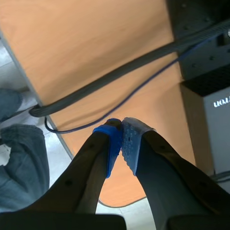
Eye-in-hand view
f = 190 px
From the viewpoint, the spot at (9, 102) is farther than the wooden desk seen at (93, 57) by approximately 55.0 centimeters.
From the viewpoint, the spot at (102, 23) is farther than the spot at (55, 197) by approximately 21.6 centimeters.
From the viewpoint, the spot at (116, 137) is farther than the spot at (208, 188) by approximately 5.0 centimeters.
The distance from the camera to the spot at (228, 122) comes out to 28.3 centimeters.
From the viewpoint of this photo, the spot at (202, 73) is 32.0 centimeters away.
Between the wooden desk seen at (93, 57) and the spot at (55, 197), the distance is 26.1 centimeters.
